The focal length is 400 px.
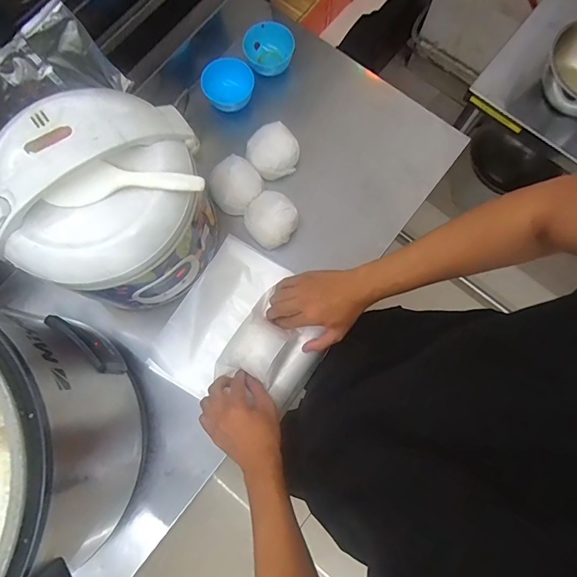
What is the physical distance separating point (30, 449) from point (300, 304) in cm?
36.1

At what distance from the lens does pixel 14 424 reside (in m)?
0.34

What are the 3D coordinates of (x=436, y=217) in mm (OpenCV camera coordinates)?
(554, -268, 1516)

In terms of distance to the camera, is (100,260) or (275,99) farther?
(275,99)

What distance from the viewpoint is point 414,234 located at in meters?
1.49

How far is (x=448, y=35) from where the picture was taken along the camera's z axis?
4.921ft

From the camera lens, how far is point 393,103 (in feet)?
2.44

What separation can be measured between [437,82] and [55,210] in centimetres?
169.4

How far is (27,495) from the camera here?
33.5 centimetres

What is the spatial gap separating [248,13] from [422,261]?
631 millimetres

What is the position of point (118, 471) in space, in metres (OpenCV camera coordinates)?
(-0.246, 0.265, 0.586)

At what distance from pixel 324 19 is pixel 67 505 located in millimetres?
1257

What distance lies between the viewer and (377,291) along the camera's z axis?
55.7 cm

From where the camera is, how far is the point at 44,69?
0.54m

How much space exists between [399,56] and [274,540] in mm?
1924

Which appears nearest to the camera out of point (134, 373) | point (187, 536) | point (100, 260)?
point (100, 260)

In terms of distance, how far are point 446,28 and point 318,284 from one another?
1.41m

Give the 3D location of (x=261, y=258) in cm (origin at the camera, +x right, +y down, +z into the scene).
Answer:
(-4.5, -5.0, 67.5)

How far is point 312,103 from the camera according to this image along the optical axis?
0.78 m

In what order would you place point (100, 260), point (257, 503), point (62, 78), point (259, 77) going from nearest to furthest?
1. point (100, 260)
2. point (257, 503)
3. point (62, 78)
4. point (259, 77)

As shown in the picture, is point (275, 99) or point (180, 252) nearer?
point (180, 252)

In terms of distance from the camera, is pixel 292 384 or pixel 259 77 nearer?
pixel 292 384

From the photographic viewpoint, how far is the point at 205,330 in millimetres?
647
